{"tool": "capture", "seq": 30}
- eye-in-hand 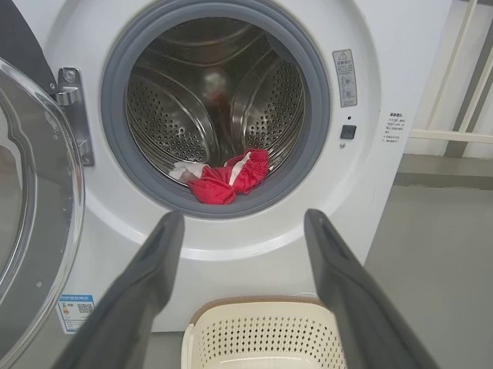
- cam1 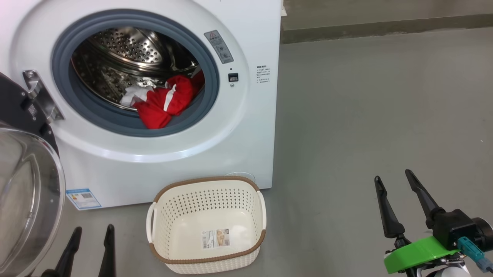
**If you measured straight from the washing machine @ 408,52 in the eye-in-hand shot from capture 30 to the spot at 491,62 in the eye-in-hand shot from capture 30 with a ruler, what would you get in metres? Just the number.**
1.342

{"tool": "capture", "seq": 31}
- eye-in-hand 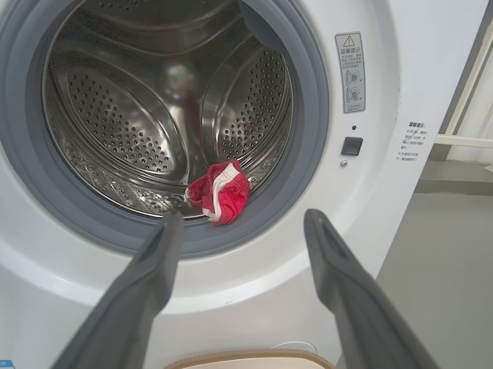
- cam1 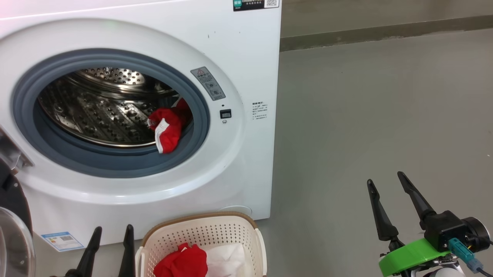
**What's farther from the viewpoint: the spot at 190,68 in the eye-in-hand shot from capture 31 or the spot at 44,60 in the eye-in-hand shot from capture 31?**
spot at 190,68 in the eye-in-hand shot from capture 31

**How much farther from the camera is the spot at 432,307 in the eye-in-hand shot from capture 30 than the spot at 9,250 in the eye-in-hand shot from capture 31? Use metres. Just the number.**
0.445

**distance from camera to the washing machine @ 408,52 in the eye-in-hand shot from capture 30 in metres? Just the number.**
0.403

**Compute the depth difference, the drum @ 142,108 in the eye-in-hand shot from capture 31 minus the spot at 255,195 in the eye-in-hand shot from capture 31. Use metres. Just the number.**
0.197

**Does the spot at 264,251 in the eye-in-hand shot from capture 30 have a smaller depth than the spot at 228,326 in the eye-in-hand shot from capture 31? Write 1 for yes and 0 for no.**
0

